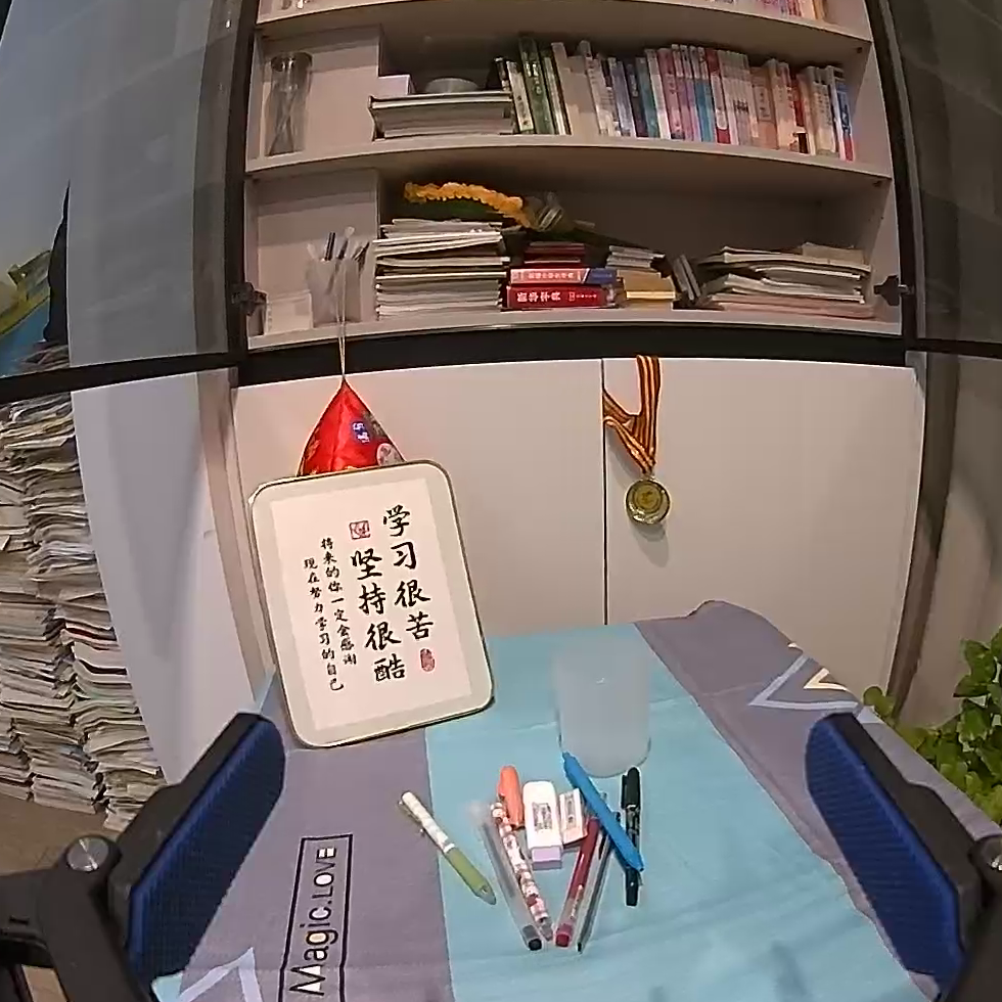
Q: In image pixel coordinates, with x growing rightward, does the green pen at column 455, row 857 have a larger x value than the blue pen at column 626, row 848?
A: no
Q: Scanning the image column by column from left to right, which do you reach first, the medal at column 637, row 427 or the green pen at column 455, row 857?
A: the green pen
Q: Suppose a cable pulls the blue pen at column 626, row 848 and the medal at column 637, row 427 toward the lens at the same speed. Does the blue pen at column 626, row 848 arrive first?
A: yes
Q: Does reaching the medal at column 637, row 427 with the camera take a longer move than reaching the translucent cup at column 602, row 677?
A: yes
